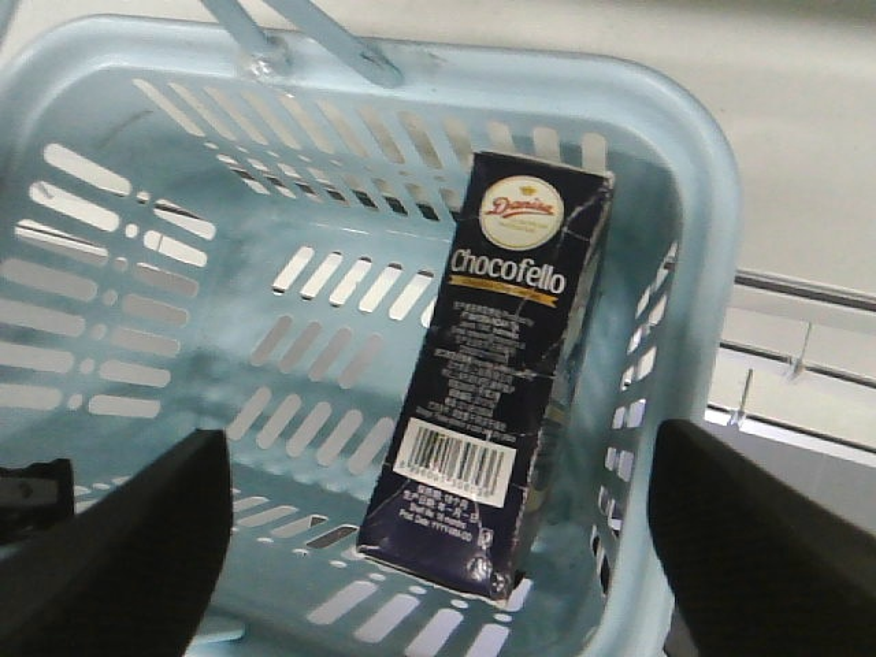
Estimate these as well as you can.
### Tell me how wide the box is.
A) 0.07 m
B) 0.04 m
B)

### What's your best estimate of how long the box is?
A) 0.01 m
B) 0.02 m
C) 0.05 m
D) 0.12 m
D)

